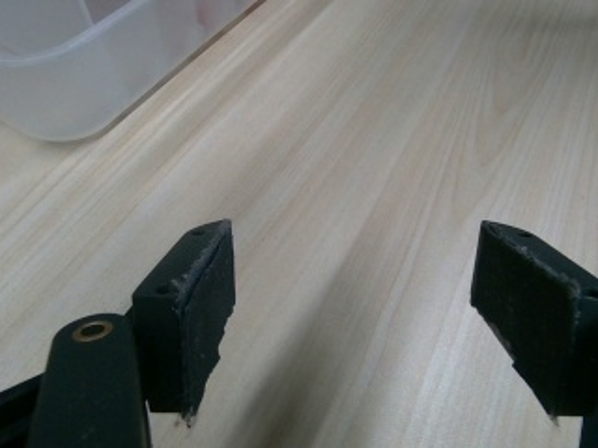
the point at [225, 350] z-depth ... 5.7 inches
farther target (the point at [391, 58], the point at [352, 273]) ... the point at [391, 58]
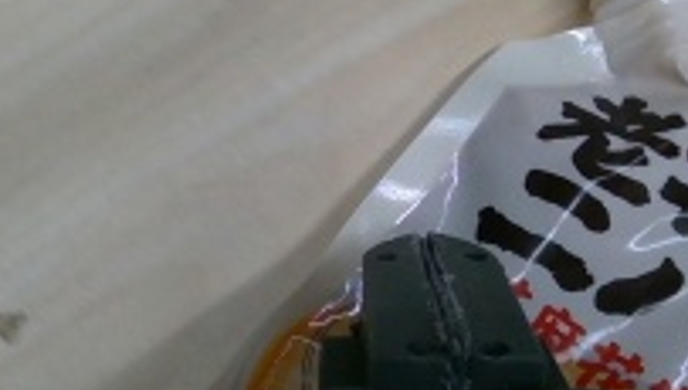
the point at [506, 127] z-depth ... 4.5 inches
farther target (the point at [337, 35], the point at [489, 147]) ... the point at [337, 35]
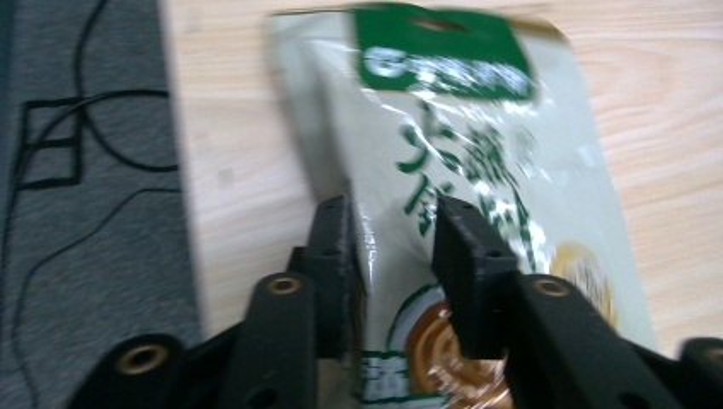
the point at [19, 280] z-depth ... 25.6 inches
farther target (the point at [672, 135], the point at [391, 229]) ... the point at [672, 135]
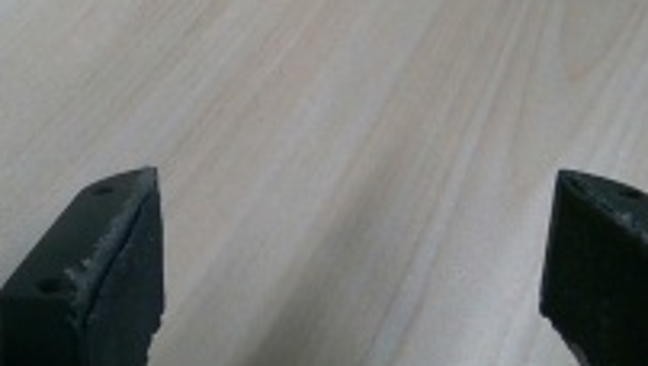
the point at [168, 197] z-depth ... 5.4 inches
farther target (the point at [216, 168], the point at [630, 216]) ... the point at [216, 168]
